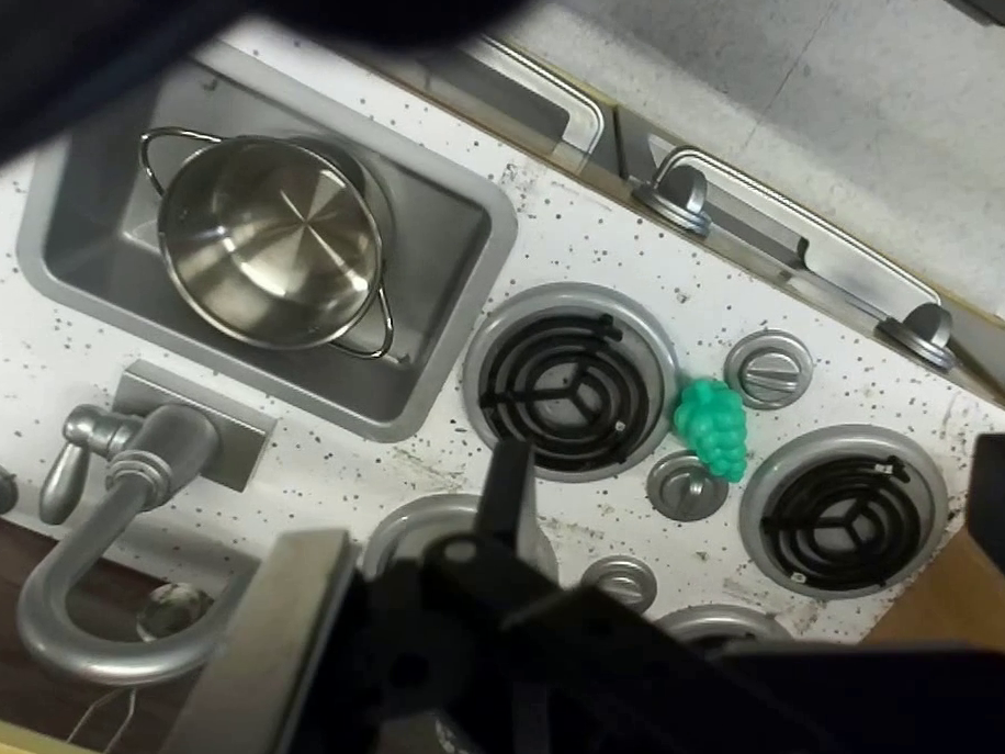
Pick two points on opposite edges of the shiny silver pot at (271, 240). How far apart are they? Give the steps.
Physical span ≈ 13.4 cm
Edges: (157, 234), (383, 250)
Span in pixels = sqrt((383 - 157)^2 + (250 - 234)^2) = 227 px
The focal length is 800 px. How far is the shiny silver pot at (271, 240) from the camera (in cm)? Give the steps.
Depth = focal length * physical span / span in pixels = 800 * 13.4 / 227 = 47.2 cm
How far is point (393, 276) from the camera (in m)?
0.500
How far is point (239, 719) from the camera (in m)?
0.080
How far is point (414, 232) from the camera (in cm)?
48.5
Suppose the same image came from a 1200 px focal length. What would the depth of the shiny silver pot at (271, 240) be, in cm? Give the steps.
Depth = focal length * physical span / span in pixels = 1200 * 13.4 / 227 = 70.8 cm
